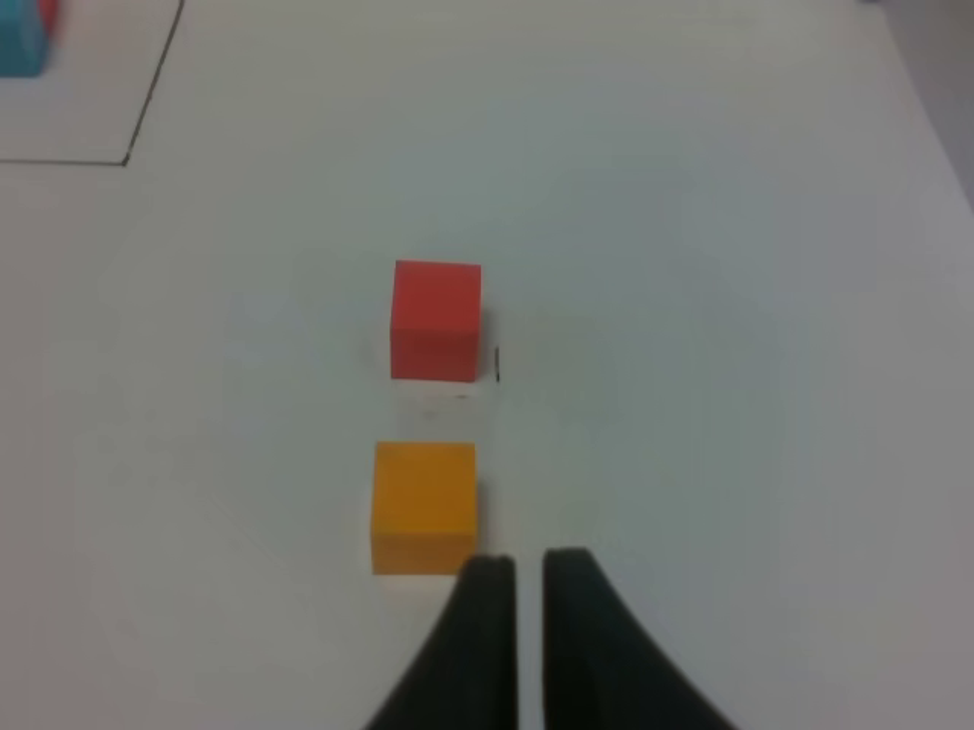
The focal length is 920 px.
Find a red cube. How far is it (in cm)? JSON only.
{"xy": [437, 317], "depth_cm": 41.1}
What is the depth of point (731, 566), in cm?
38.9
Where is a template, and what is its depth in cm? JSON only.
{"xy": [20, 47], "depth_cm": 53.2}
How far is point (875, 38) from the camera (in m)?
0.649
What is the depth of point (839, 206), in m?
0.537
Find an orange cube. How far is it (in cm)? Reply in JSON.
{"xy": [425, 507], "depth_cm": 35.4}
